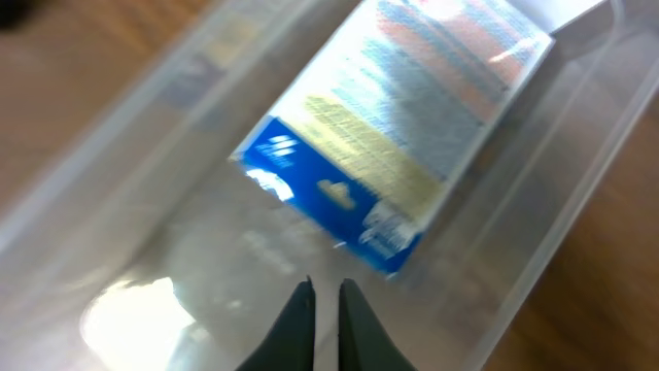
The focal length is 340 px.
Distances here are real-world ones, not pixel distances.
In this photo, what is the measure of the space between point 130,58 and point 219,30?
5.2cm

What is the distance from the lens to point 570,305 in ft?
0.725

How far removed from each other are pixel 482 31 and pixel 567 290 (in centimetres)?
17.7

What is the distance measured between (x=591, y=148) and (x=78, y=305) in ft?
1.095

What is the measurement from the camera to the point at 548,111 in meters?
0.231

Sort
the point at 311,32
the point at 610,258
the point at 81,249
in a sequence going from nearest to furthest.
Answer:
the point at 81,249 → the point at 311,32 → the point at 610,258

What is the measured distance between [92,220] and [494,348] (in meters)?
0.247

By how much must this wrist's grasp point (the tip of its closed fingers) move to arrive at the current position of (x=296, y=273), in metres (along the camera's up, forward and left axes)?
(-0.016, 0.096, 0.017)

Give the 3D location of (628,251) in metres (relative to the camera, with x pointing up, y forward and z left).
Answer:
(-0.048, 0.233, -0.213)

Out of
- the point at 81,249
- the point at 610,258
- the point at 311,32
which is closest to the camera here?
the point at 81,249

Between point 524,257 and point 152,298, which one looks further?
point 524,257

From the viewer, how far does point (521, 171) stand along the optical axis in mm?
223

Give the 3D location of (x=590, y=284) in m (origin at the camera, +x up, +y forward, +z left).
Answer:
(-0.069, 0.225, -0.180)

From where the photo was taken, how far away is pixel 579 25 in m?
0.241

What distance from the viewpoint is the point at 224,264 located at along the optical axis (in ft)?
0.606

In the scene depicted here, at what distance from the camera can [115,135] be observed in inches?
7.08

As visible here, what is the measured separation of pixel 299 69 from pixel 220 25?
52 mm

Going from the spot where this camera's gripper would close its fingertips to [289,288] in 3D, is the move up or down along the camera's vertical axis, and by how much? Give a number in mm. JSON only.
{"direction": "down", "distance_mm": 24}

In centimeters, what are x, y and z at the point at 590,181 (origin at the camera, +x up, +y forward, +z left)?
(0.1, 23.2, -18.5)

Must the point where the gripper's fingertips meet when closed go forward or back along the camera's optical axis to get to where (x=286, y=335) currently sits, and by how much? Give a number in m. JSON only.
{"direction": "back", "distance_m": 0.027}

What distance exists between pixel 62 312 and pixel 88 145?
0.087 metres

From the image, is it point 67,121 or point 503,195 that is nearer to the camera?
point 67,121

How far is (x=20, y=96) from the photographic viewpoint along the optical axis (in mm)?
173

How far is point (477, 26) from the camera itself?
0.590 feet

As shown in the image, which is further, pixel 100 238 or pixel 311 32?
pixel 311 32

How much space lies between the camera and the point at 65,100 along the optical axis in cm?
17.7

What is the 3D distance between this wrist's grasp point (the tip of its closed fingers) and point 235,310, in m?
0.108
